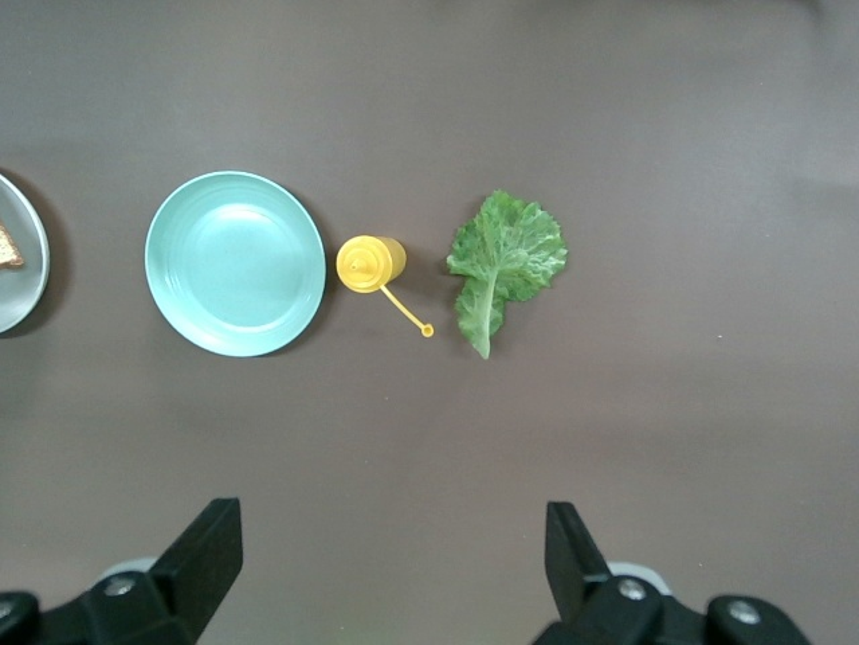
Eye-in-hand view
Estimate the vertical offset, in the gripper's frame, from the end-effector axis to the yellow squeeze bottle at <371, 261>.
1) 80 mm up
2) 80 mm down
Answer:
1
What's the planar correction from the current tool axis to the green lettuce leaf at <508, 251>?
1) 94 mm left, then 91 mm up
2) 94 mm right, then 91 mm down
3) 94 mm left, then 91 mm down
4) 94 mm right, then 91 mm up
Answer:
4
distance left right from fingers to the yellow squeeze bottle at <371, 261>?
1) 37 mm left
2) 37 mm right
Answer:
1
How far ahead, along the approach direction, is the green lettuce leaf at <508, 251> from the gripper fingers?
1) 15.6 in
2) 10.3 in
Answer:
1
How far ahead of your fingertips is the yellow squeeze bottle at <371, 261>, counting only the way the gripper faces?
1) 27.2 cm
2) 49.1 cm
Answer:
1
